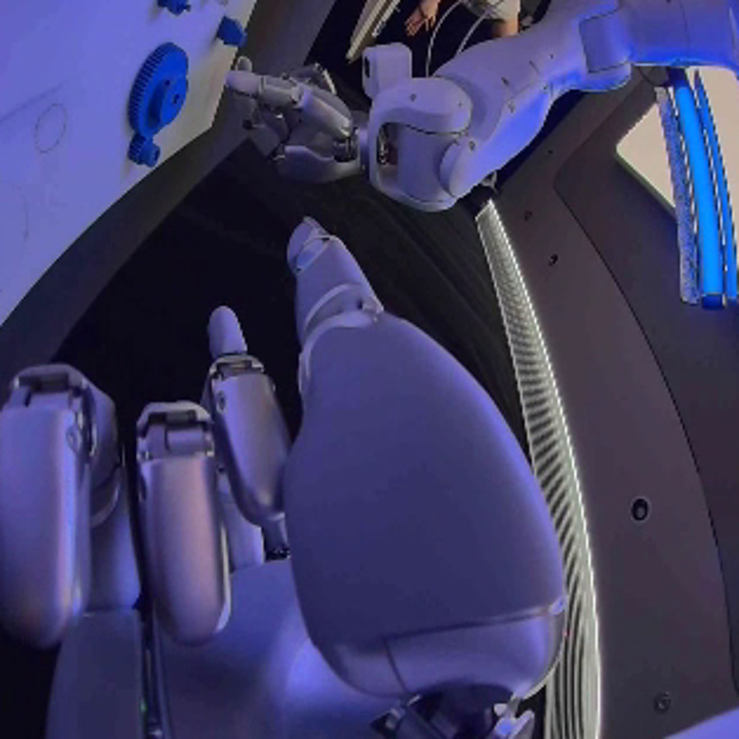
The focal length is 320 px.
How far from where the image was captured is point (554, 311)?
1805 millimetres

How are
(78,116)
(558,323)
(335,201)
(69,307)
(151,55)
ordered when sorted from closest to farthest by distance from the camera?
(78,116) → (151,55) → (69,307) → (335,201) → (558,323)

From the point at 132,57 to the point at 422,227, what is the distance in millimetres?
1870

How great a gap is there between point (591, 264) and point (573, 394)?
0.677 meters

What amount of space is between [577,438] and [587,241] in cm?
103.1

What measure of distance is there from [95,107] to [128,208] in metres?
0.136

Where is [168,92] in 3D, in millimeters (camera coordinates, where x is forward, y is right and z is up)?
(158, -132, 157)

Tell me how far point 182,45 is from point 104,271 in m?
0.191

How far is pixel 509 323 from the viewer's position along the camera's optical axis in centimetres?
207.6

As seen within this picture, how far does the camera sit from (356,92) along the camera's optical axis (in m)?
2.102

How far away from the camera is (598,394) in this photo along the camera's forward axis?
1.406 m

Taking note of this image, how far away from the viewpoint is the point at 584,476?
1.314 meters

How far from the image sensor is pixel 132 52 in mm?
120

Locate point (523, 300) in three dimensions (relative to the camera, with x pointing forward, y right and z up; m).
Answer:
(2.049, 1.061, 0.373)

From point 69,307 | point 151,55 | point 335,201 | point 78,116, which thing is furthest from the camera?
point 335,201

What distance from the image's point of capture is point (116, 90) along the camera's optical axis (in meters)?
0.125

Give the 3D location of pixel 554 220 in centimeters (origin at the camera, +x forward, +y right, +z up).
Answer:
(204.0, 136.2, 84.7)

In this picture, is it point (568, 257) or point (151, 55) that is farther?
point (568, 257)

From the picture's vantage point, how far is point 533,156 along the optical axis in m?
2.451

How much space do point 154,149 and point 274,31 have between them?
0.270 metres

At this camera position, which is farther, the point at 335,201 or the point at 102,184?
the point at 335,201

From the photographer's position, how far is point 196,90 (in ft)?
0.747

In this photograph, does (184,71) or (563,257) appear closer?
(184,71)
